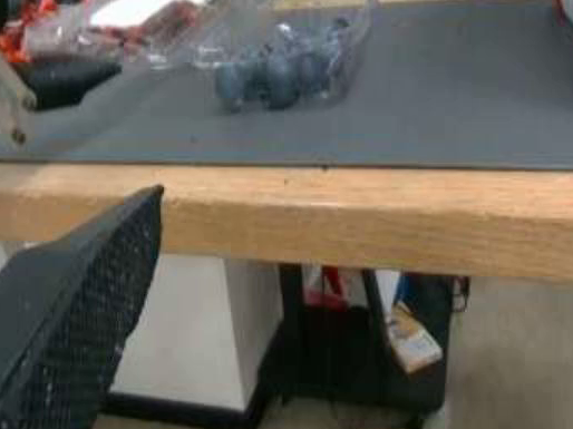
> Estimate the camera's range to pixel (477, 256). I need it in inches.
Around 8.0in.
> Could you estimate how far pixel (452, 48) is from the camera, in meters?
Its depth is about 0.400m.
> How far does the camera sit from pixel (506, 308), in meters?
Roughly 1.435m from the viewpoint.
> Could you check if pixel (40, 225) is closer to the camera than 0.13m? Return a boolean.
False
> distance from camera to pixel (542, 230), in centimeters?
It's roughly 19.2cm from the lens.
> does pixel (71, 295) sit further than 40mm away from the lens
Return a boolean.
True
